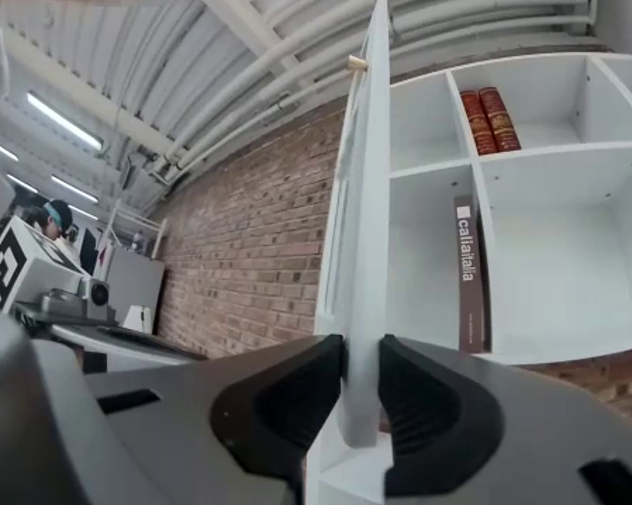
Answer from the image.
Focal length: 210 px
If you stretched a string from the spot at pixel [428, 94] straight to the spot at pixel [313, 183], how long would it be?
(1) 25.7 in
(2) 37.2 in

1

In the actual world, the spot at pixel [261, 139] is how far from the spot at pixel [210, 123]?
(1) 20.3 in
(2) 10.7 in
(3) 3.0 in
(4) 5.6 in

1

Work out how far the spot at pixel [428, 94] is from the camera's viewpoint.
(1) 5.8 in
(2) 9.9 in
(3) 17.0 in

3

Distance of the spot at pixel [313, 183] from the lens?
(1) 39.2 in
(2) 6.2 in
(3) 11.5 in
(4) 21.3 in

1

